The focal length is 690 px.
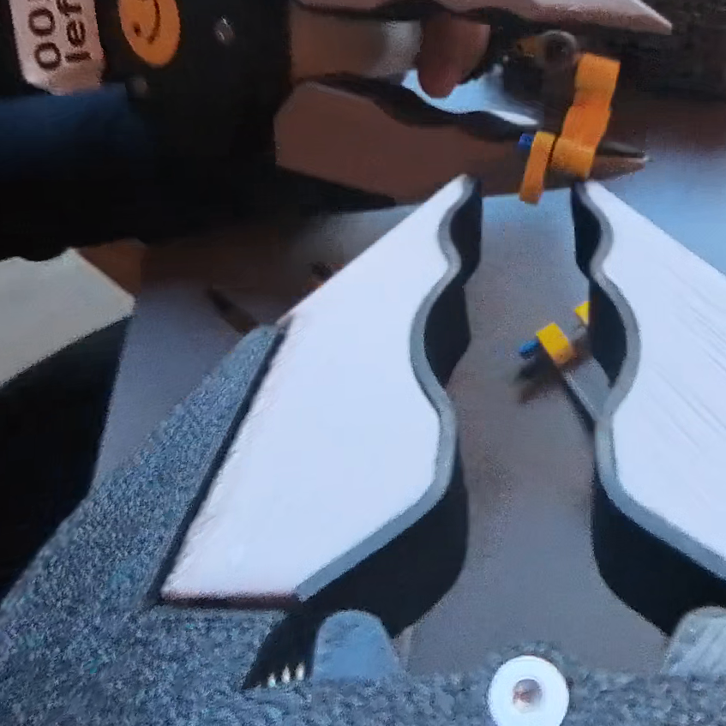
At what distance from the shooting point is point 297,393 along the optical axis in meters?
0.090

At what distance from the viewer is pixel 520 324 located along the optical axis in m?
0.249

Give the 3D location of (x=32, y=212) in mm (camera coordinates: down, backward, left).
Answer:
(-78, -372, 149)

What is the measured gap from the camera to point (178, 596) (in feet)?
0.238

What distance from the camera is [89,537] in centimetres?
7.9

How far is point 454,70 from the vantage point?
21.8 centimetres

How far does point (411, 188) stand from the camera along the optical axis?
0.169m

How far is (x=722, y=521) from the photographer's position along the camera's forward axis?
66 millimetres

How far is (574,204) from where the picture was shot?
0.432ft

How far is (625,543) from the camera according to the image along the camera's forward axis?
0.231ft
